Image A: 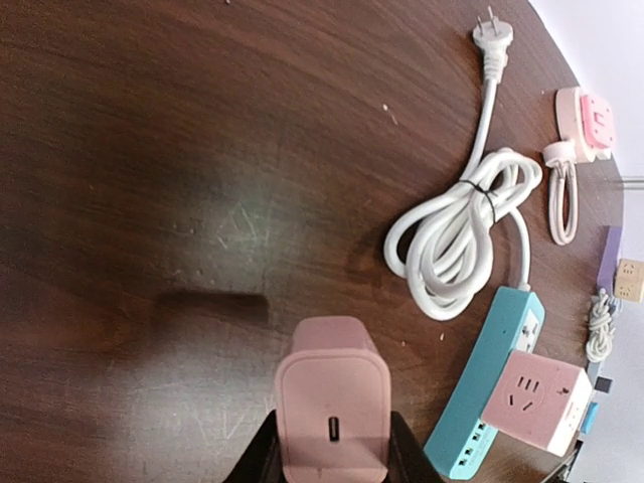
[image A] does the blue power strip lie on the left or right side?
Right.

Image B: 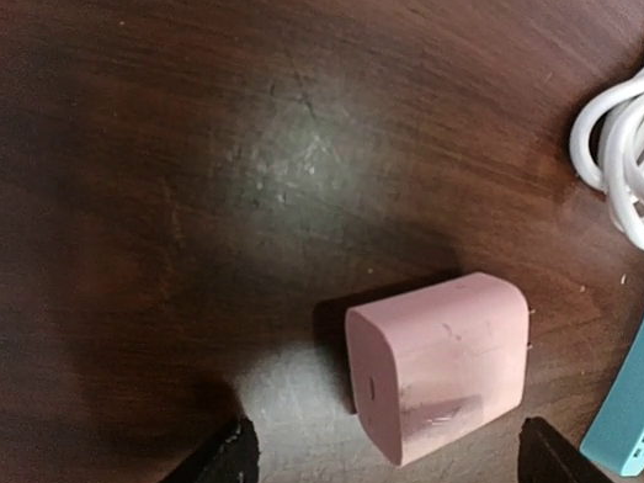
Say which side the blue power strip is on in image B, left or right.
Right.

